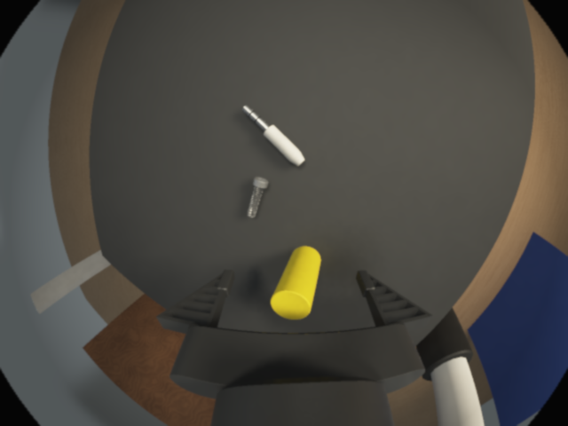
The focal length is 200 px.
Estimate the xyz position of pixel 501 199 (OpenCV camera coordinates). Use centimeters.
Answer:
(21.1, -1.3, 11.1)

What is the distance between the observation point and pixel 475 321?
0.721 meters

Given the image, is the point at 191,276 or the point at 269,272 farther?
the point at 191,276

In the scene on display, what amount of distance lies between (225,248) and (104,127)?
0.286 metres

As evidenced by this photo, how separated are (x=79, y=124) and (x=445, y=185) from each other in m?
2.520

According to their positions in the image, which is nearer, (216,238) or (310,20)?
(310,20)

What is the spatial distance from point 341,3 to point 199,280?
1.117ft

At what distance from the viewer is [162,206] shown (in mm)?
214

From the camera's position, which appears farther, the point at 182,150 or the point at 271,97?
the point at 182,150

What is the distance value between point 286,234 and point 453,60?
0.224m

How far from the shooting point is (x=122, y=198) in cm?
23.7

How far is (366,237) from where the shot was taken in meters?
0.163

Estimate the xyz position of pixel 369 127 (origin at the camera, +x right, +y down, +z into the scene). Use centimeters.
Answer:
(6.5, -6.5, 13.4)

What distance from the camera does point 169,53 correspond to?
0.150 meters

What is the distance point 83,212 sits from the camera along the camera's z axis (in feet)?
4.817

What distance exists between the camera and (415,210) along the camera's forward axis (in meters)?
0.144

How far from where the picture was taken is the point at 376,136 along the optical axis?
0.135 m

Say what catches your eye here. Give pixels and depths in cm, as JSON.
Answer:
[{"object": "bolt", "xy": [256, 195], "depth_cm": 16.6}, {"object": "cylinder", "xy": [297, 284], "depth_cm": 12.9}, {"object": "plug", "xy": [276, 138], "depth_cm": 14.5}]
